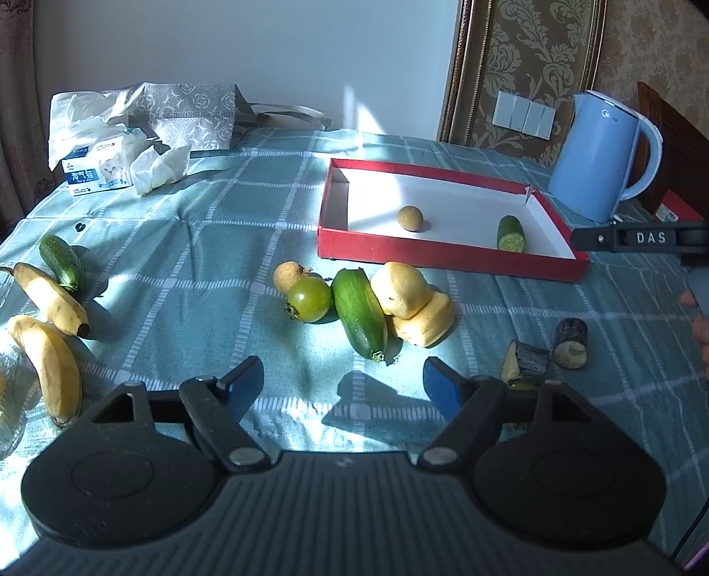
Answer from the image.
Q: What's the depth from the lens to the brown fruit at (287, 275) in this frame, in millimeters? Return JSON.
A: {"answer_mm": 266}
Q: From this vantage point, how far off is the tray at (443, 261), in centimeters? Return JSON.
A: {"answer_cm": 31}
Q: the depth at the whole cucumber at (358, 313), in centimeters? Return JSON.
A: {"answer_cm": 23}
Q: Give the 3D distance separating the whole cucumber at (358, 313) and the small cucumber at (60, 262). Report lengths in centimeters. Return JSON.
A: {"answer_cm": 30}
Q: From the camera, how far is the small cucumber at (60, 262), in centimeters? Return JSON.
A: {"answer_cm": 24}
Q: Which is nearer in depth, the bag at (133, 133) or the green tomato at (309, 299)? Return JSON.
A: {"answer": "green tomato"}
